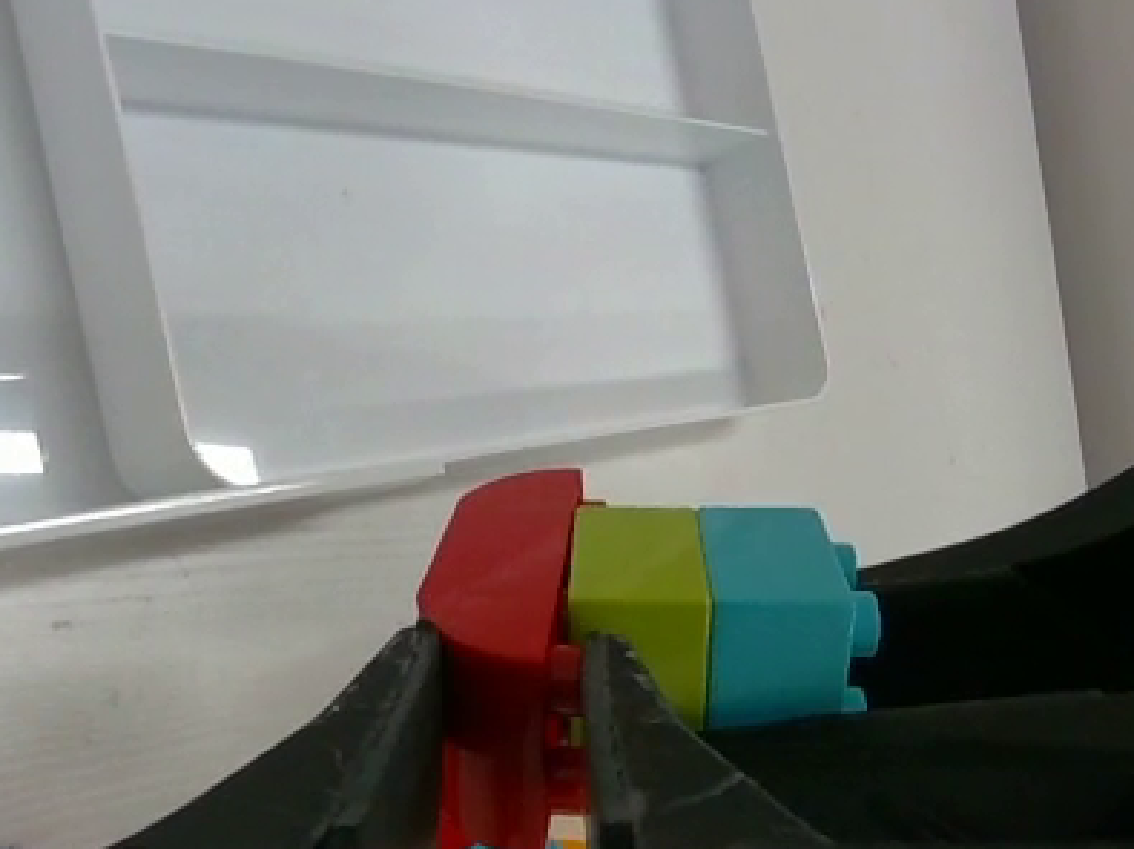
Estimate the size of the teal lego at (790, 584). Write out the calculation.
Real span ≈ 3.2 cm
Edges: (788, 509), (795, 718)
Span in pixels = √((795 − 788)² + (718 − 509)²) = 209 px
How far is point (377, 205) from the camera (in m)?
0.320
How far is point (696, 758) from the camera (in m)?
0.099
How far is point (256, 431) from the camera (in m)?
0.284
